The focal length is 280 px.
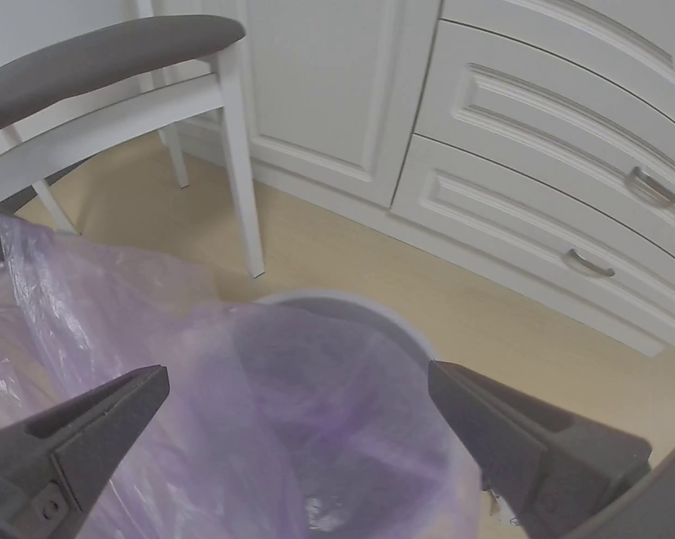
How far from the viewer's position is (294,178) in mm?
646

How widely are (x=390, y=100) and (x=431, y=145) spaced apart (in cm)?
10.2

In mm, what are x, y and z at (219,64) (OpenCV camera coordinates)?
(-117, -212, 228)

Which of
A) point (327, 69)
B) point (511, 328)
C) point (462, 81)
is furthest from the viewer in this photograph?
point (511, 328)

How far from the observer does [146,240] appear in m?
0.56

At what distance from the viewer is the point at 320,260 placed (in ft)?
1.95

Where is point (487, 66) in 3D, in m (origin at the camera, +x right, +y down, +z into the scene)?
(0.218, -0.266, 0.310)

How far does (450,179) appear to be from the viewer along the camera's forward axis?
47.1 cm

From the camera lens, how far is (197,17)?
0.639 feet

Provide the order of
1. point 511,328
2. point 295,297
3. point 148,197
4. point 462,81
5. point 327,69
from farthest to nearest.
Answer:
point 148,197, point 511,328, point 327,69, point 462,81, point 295,297

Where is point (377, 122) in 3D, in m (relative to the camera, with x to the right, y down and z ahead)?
(0.075, -0.250, 0.450)

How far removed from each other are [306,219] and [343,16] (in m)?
0.43

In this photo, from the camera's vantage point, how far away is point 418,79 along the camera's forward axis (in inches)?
14.38

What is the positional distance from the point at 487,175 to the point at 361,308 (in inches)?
13.35

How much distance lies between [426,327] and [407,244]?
20.0 centimetres

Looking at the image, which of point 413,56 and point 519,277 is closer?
point 413,56

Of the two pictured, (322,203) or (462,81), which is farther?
(322,203)

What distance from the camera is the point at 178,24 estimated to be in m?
0.18

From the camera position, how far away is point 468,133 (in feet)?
1.30

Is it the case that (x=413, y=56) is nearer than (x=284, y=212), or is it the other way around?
(x=413, y=56)

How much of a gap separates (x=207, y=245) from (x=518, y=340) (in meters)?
0.68

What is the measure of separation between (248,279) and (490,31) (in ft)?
1.88

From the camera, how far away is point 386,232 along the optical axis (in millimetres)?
650
